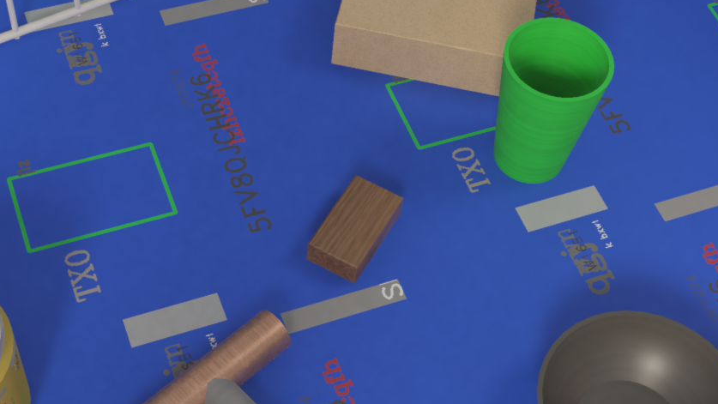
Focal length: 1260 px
Q: How much distance separates the camera from the block at (354, 229)?
A: About 0.789 metres.
Q: What distance separates the cup at (540, 117) from the camera?
A: About 0.778 metres.
Q: Tell me how far into the scene the spot at (157, 268) sits, measured from the camera.
A: About 0.784 metres.
Q: I want to know how far the block at (354, 229) is from the cup at (540, 117).
A: About 0.134 metres.
Q: Measure the straight-line distance from the spot at (157, 268) to the spot at (652, 289).
A: About 0.314 metres.
